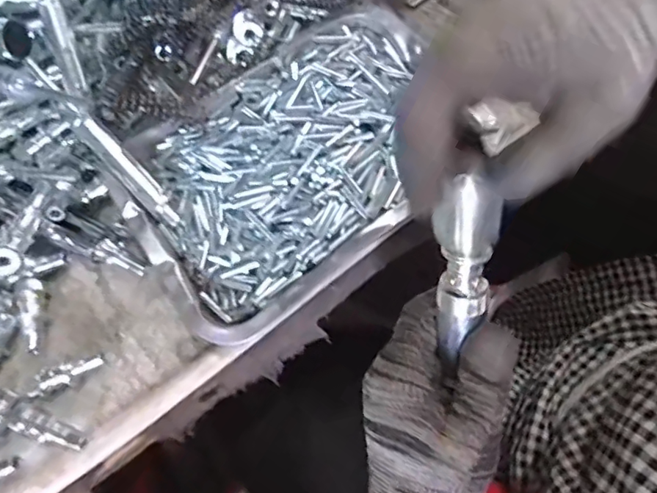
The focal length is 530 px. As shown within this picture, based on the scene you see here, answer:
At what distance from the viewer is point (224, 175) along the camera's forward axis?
0.382 metres

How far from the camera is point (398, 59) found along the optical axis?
16.13 inches

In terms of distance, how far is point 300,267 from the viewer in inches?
14.27

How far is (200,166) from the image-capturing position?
0.388 metres

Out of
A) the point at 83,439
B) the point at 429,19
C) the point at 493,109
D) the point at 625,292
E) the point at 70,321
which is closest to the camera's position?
the point at 493,109

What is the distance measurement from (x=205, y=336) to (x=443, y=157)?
20.4cm

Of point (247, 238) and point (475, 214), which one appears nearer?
point (475, 214)

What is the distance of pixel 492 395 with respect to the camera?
24.4cm

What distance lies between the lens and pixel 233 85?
16.11 inches

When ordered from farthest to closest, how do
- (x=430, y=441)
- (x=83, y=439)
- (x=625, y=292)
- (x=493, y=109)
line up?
(x=625, y=292), (x=83, y=439), (x=430, y=441), (x=493, y=109)

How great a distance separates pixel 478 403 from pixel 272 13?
1.131ft

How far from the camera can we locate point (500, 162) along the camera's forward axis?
0.718 ft

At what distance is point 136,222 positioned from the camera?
0.367 meters

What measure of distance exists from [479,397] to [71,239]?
11.94 inches

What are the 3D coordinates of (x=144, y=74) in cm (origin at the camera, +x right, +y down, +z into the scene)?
(-14.2, -13.4, 40.9)

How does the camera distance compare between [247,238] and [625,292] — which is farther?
[625,292]

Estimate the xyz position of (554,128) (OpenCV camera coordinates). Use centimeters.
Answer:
(9.1, -4.8, 20.9)

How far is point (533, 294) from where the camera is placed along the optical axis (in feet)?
1.981

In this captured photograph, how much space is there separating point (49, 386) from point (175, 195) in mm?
152

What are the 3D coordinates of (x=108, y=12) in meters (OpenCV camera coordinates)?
(-0.184, -0.196, 0.441)

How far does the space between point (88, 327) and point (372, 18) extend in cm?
32.1

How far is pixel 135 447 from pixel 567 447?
0.892 feet

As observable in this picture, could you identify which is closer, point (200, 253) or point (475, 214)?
point (475, 214)
